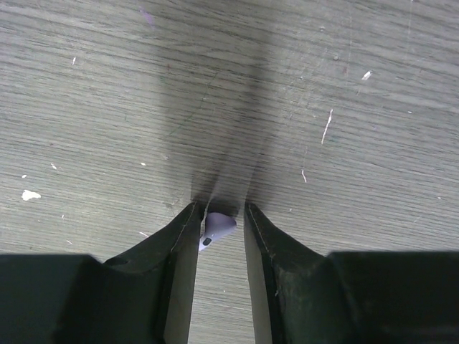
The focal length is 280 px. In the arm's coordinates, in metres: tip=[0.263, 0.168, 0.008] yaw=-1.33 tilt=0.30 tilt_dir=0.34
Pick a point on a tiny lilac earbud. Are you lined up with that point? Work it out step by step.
Tiny lilac earbud: at (216, 226)
Spot straight below the gripper: (221, 208)
Gap right in the image ≈ -0.003 m
Gap up in the image ≈ -0.007 m
Image right, in the arm's axes = (cos(yaw), sin(yaw)) = (cos(-1.33), sin(-1.33)) = (0.238, -0.971)
Image up, in the arm's axes = (-sin(yaw), cos(yaw)) = (0.971, 0.238)
Move = gap right × image right + gap up × image up = -0.003 × (0.238, -0.971) + (-0.007) × (0.971, 0.238) = (-0.008, 0.001) m
Target = tip + move = (0.263, 0.168) + (-0.008, 0.001) = (0.255, 0.169) m
Distance to move = √((-0.008)² + 0.001²) = 0.008 m
Lined up (within 0.02 m)? 0.008 < 0.02, so yes
